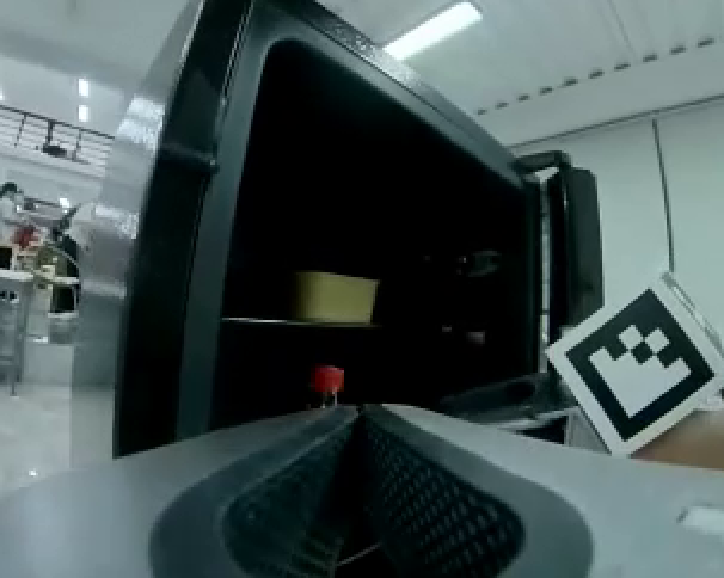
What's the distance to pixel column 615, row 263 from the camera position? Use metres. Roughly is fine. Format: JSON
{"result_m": 2.8}
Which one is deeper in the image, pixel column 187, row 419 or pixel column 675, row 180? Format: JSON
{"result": "pixel column 675, row 180"}
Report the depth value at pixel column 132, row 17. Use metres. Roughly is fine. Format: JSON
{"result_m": 2.1}
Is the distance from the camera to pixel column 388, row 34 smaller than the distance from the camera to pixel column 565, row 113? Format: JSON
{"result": true}
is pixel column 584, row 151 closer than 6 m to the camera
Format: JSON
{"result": true}
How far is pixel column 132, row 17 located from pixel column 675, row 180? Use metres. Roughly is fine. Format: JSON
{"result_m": 4.8}
